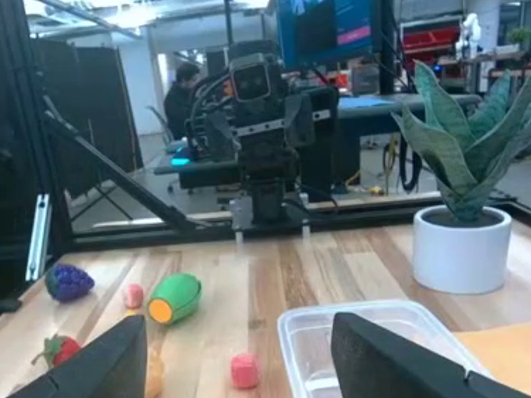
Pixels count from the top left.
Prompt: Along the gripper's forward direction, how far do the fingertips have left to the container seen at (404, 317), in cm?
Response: 24 cm

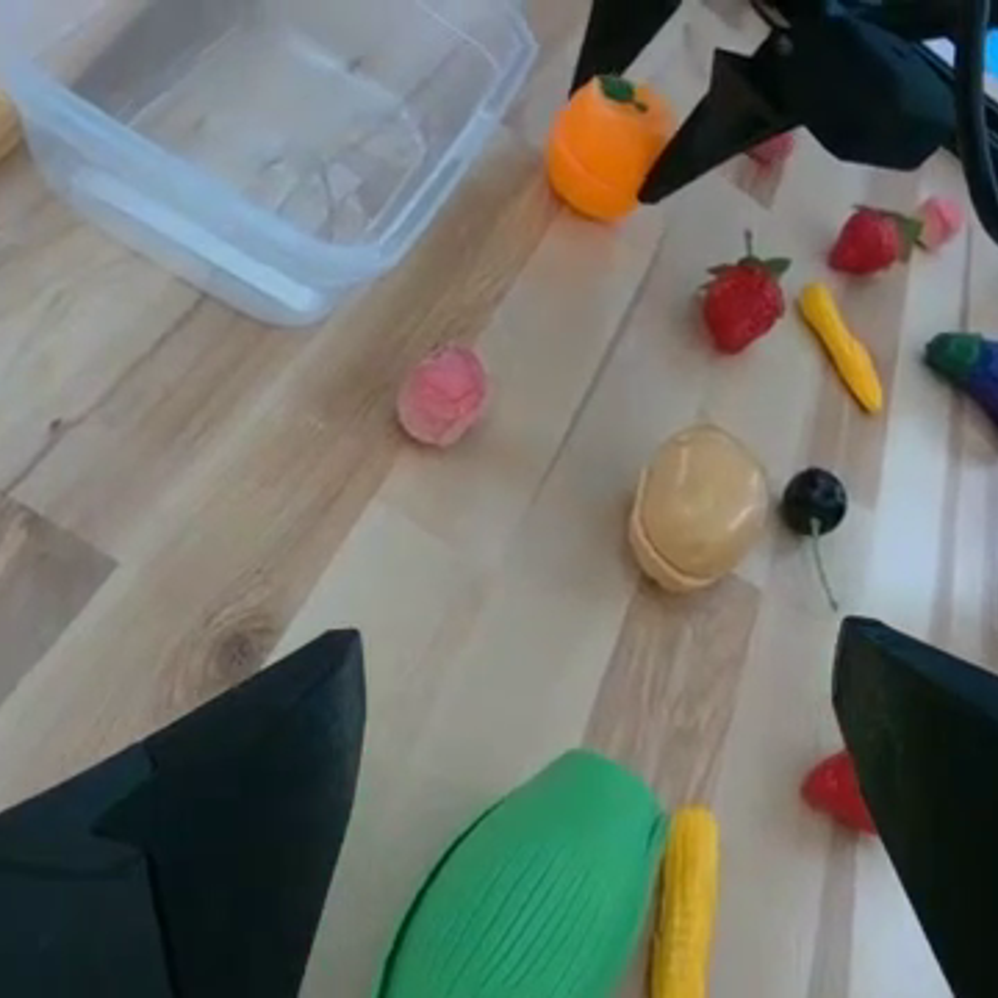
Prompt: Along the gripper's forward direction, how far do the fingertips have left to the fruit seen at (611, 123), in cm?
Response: 29 cm

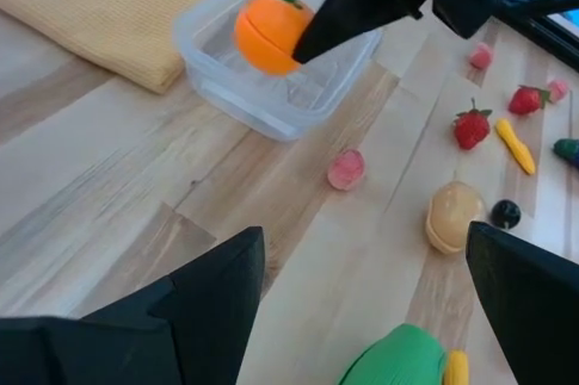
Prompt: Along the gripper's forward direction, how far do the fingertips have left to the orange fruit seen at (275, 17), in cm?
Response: 15 cm

